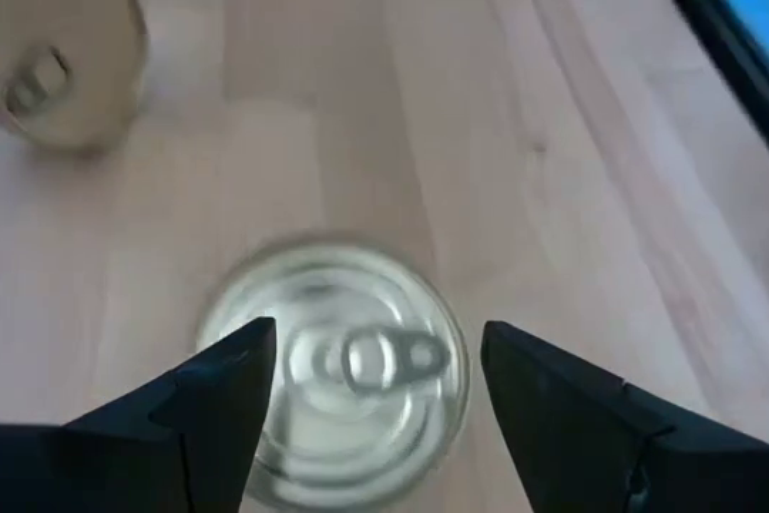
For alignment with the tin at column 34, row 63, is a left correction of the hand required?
Yes
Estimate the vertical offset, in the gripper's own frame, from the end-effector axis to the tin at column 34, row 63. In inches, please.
The gripper should go 2.7 inches up.
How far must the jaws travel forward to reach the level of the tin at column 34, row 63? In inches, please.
That'd be 3.8 inches.
